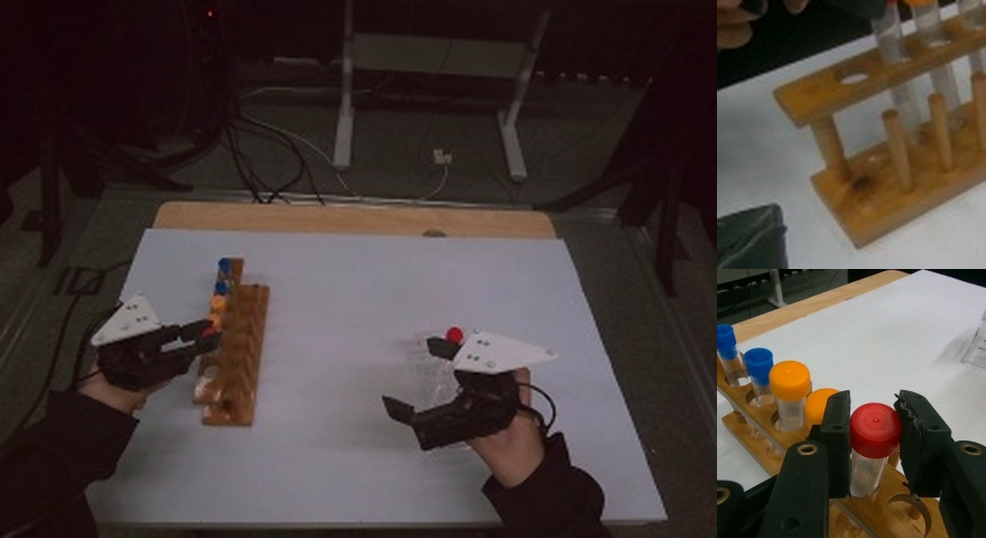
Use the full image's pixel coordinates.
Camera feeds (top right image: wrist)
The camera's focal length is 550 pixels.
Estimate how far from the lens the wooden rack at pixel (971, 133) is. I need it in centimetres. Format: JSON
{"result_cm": 38.4}
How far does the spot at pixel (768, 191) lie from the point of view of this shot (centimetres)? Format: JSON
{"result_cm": 41.0}
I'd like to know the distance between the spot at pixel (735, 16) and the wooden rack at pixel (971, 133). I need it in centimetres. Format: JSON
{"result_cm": 16.3}
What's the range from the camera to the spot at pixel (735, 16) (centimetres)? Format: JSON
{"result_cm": 35.8}
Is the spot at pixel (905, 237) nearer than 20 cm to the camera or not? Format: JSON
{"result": false}
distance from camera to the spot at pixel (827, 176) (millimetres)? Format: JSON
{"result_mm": 384}
